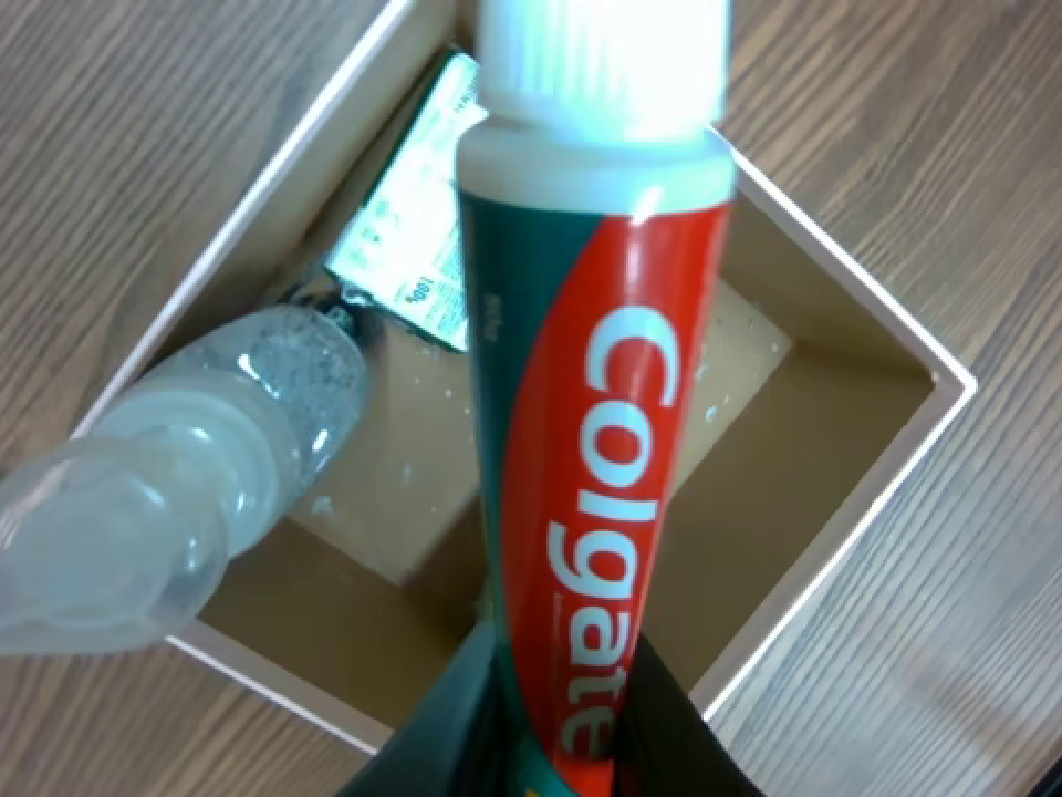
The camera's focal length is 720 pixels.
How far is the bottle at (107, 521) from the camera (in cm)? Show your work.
Real size: about 3.6 cm
Edges: (56, 450), (182, 624)
Size in the image = sqrt((182 - 56)^2 + (624 - 450)^2) = 215 px
Depth = focal length * real size / size in the image = 720 * 3.6 / 215 = 12.1 cm
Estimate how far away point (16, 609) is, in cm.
11.1
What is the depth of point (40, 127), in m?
0.243
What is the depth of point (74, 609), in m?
0.113
